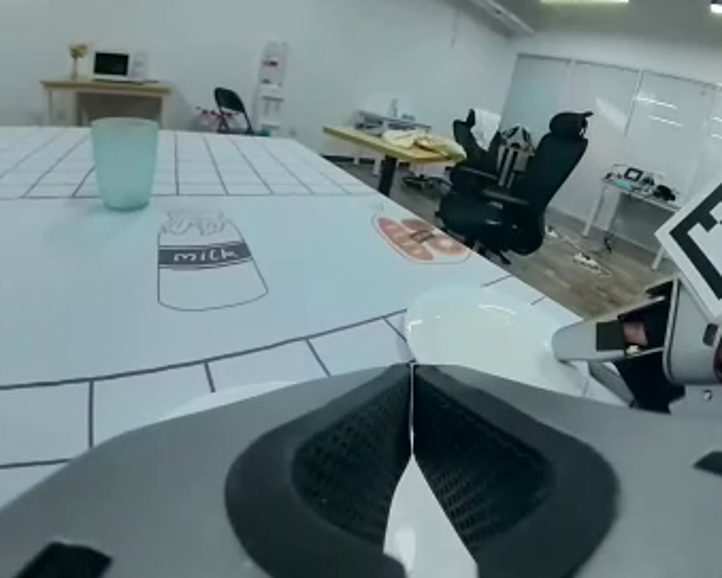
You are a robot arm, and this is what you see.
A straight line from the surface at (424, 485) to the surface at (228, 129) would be 323 centimetres long.
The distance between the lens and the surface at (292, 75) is 305 centimetres.
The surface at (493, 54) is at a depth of 398 centimetres.
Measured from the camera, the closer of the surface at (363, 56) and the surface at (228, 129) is the surface at (228, 129).
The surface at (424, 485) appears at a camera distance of 15 centimetres.
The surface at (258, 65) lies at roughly 284 centimetres from the camera.
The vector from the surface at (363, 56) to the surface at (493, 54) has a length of 244 centimetres.
